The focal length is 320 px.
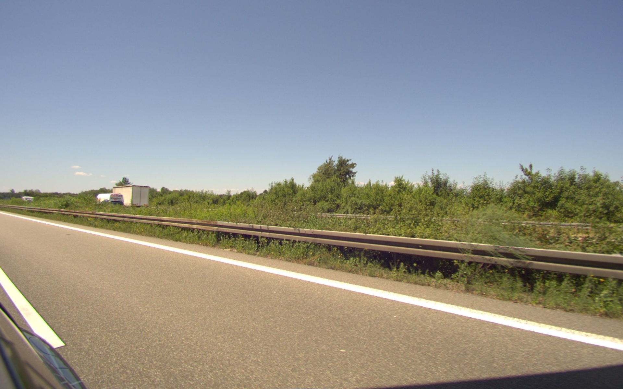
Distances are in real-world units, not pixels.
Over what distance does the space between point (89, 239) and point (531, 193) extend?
3122 centimetres

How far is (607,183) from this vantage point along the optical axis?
23326 millimetres

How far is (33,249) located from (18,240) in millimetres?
3117

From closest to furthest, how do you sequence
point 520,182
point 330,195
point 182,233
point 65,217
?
point 182,233 → point 65,217 → point 520,182 → point 330,195

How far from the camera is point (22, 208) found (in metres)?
37.1

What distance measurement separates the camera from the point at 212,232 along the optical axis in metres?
11.3

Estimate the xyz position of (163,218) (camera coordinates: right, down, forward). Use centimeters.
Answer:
(-554, 96, 1253)

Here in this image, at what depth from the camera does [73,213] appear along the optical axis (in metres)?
21.5

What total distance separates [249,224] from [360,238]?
140 inches

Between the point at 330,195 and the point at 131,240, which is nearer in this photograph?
the point at 131,240

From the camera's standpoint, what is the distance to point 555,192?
26.0 metres

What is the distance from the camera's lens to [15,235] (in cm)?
1347

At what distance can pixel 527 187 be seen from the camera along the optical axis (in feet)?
94.5

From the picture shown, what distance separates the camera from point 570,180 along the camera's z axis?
85.7 ft

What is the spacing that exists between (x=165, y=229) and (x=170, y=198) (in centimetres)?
6255

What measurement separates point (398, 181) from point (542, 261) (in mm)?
31006

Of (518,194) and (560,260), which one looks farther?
(518,194)

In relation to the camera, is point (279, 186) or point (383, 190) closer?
point (383, 190)

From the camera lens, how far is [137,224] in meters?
13.7

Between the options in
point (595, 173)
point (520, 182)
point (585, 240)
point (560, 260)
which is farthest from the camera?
point (520, 182)

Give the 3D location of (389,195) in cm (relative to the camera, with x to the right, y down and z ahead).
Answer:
(871, 19, 3406)

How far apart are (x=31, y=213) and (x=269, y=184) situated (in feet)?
91.0

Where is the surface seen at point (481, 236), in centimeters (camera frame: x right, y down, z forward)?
(326, 78, 605)
